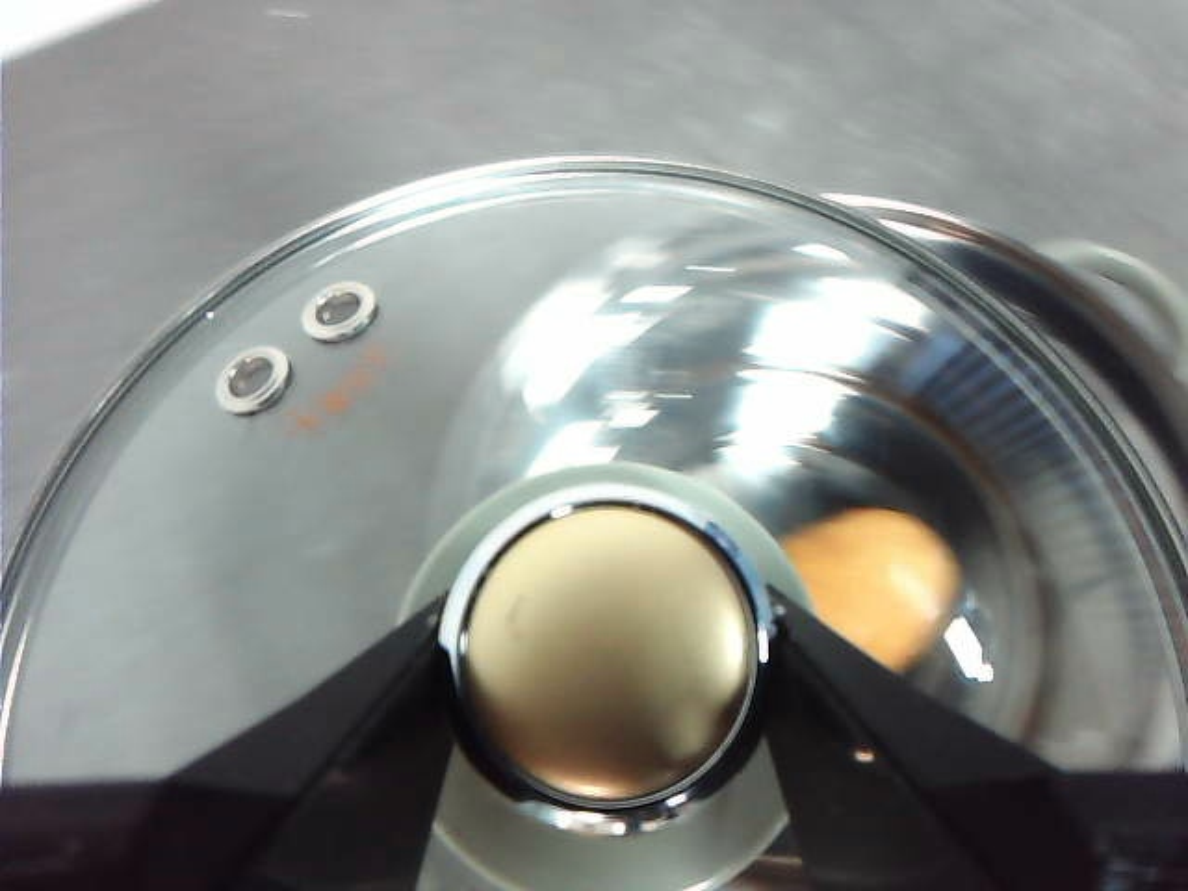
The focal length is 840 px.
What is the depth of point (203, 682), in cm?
16.4
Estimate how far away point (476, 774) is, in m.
0.117
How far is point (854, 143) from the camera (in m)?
0.485
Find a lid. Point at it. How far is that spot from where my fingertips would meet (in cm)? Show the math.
Where the fingertips would meet: at (607, 617), depth ≈ 13.3 cm
Lid: at (192, 567), depth ≈ 17.2 cm
Forward = object depth − fingertip depth = 17.2 − 13.3 = 3.9 cm
Right of the fingertips ≈ -8.4 cm
Down from the fingertips ≈ -0.2 cm
Total distance = √(forward² + right² + down²) = √(3.9² + (-8.4)² + (-0.2)²) = 9.3 cm
